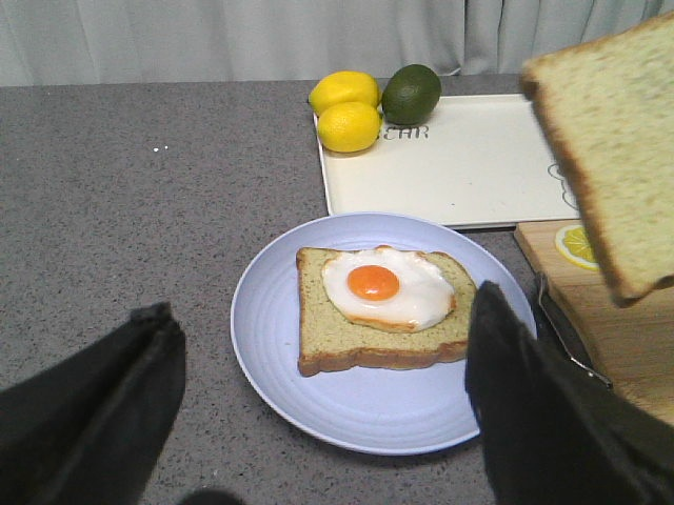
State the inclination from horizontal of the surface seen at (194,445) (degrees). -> 0
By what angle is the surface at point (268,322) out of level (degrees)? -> 21
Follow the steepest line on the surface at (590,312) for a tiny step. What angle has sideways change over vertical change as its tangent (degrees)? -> 88
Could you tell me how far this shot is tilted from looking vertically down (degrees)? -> 47
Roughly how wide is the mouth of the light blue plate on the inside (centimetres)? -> 21
